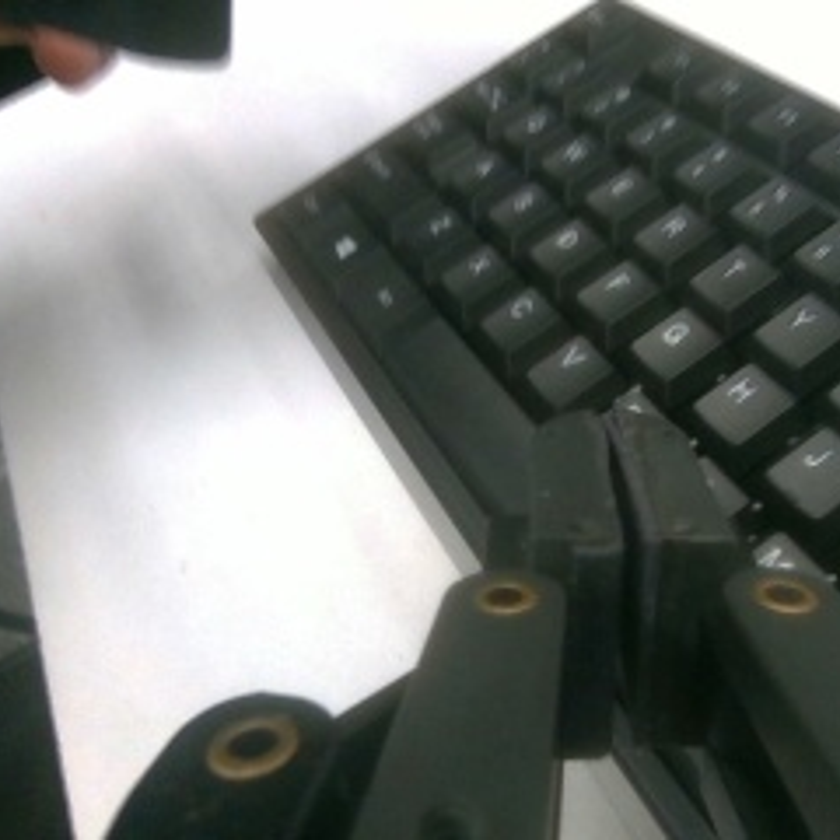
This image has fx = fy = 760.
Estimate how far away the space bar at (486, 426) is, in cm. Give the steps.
Actual size ≈ 1.7 cm
Opposite edges: (439, 447), (519, 412)
Apparent size = √((519 − 439)² + (447 − 412)²) = 87 px
Distance = focal length × actual size / apparent size = 760 × 1.7 / 87 = 14.9 cm
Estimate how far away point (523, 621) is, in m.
0.065
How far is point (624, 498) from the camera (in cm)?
8.5
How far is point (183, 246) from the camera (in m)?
0.238
